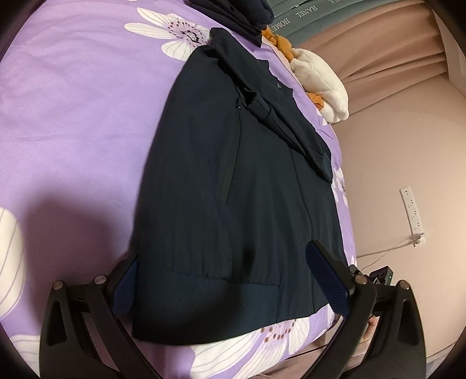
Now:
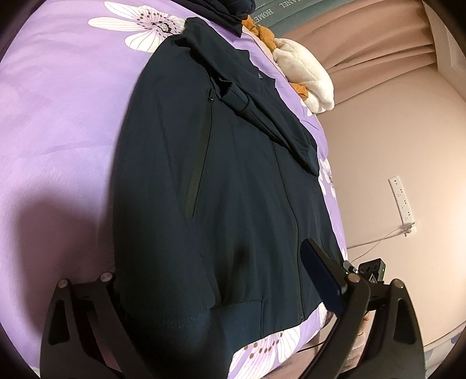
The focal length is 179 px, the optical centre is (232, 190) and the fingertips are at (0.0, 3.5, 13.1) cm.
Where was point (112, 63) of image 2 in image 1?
[151, 67]
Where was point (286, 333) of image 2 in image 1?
[297, 324]
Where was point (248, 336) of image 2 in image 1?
[266, 316]
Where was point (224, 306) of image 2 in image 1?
[249, 283]
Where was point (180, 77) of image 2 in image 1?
[212, 86]
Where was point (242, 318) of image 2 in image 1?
[262, 301]
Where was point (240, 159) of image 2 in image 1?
[263, 162]
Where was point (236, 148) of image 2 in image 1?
[260, 153]
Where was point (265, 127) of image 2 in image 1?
[284, 134]
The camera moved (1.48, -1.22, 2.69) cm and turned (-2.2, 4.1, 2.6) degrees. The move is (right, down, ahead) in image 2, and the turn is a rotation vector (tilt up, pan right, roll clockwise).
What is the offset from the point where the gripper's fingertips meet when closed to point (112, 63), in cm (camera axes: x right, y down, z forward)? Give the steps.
In image 1: (151, 67)
Lens distortion: too large to triangulate
Estimated depth ≈ 12.9 cm
Right of the camera ≈ -13.8 cm
Down from the camera ≈ -14.7 cm
From the fingertips = (right, down, depth) − fingertips = (-13.8, -14.7, 12.9) − (0.0, 3.5, 13.1) = (-13.8, -18.2, -0.2) cm
Between the fingers? no
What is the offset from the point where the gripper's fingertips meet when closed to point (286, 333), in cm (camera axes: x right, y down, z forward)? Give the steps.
In image 1: (297, 324)
Lens distortion: too large to triangulate
Estimated depth ≈ 16.4 cm
Right of the camera ≈ 6.9 cm
Down from the camera ≈ 18.2 cm
From the fingertips = (right, down, depth) − fingertips = (6.9, 18.2, 16.4) − (0.0, 3.5, 13.1) = (6.9, 14.7, 3.3) cm
Between the fingers? no
